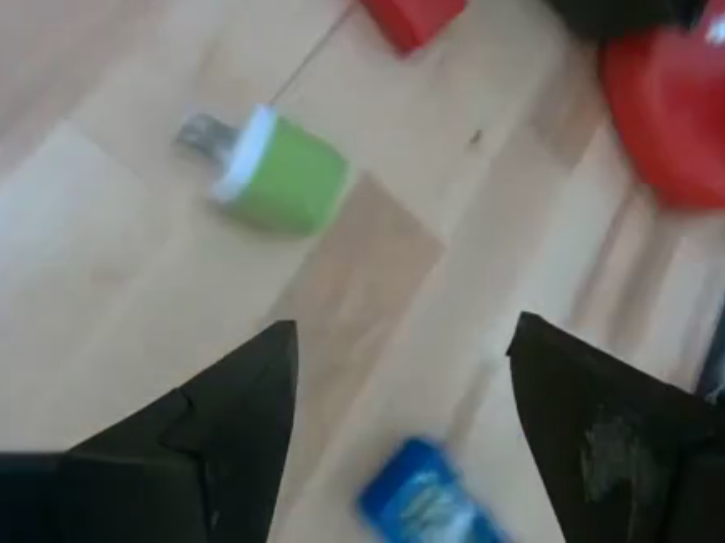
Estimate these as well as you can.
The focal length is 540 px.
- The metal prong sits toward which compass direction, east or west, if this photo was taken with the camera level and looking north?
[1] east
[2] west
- [2] west
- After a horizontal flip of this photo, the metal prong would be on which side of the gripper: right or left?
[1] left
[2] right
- [2] right
